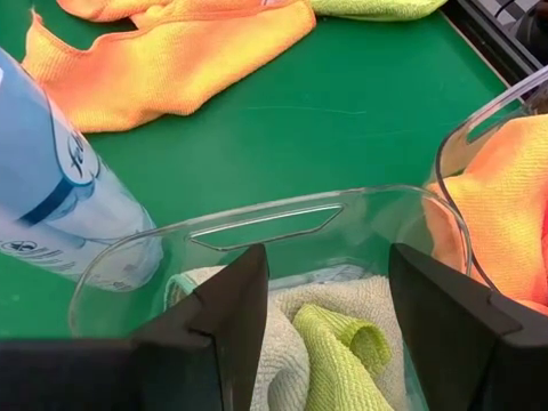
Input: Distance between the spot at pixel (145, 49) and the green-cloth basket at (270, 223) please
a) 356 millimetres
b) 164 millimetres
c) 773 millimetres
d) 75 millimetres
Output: b)
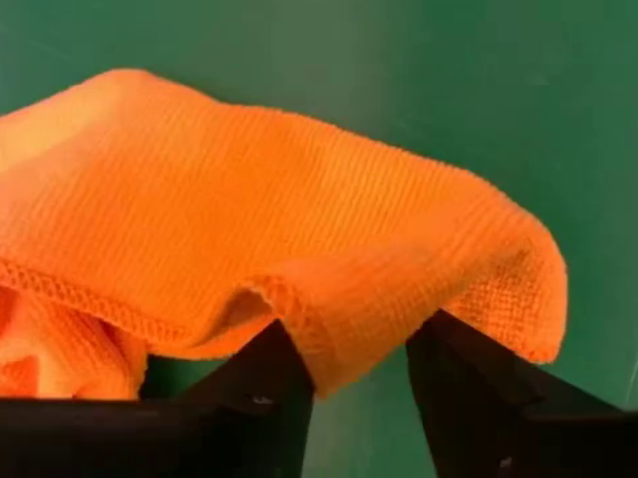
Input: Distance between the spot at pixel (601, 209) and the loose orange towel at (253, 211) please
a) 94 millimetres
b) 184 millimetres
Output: a)
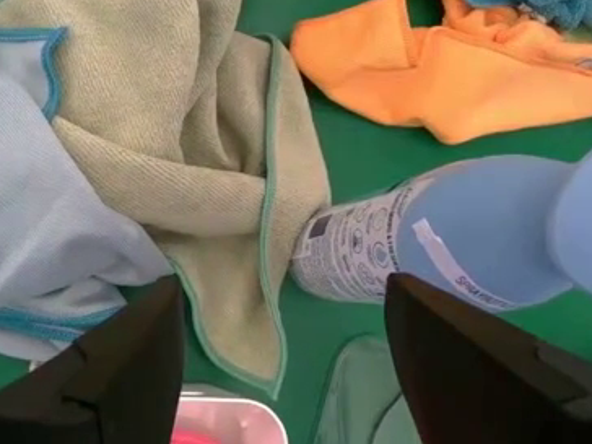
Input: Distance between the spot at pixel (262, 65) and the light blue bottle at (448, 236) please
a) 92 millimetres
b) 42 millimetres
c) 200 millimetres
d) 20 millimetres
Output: c)
